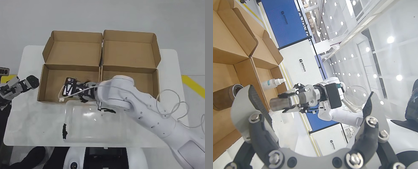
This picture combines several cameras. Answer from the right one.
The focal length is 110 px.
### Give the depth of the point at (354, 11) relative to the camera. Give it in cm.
Around 418.4 centimeters

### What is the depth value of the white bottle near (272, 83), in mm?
Around 453 millimeters

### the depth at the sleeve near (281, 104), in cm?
Around 28.2 centimeters

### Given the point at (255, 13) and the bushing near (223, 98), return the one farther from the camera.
The point at (255, 13)

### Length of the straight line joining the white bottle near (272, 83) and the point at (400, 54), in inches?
Around 163.4 inches

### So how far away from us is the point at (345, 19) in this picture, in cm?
Around 458.5 centimeters

